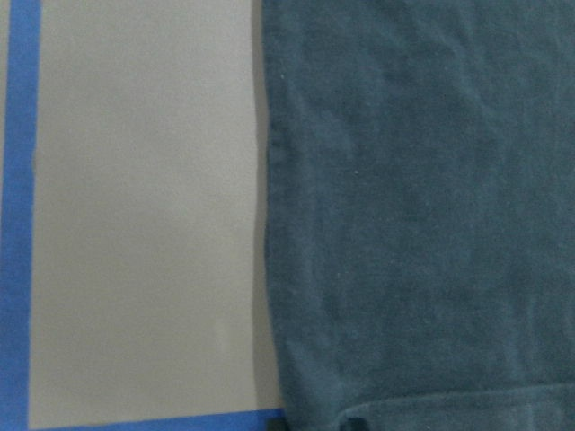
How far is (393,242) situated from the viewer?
0.555ft

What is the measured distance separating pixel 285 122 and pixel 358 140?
31 mm

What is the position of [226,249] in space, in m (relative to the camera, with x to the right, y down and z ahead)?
(-0.023, 0.012, 0.155)

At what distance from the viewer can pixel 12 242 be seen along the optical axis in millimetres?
139

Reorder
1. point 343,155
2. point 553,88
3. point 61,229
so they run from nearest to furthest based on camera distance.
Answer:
point 61,229, point 343,155, point 553,88

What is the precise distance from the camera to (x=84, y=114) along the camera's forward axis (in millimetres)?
147

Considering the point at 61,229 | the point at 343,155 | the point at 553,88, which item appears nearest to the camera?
the point at 61,229

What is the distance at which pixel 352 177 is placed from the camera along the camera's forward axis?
16.7 cm

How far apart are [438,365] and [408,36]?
136 millimetres

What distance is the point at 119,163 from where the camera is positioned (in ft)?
0.49

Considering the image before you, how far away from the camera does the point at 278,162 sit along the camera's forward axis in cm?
16.0

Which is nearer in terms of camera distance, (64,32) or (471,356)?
(64,32)

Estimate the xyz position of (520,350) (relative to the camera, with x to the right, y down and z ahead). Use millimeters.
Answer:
(100, 57, 179)

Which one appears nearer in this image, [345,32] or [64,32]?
[64,32]

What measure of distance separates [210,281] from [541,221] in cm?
14.5

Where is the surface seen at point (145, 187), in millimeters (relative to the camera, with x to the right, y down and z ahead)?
(-51, -11, 150)

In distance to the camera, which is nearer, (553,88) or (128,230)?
(128,230)

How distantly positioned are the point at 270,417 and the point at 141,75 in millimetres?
134

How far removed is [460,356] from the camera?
172mm

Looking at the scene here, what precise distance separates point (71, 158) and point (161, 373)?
82 mm

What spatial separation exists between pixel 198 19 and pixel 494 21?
0.13 metres

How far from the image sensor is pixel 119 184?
0.15 metres

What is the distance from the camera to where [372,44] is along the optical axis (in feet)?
0.56
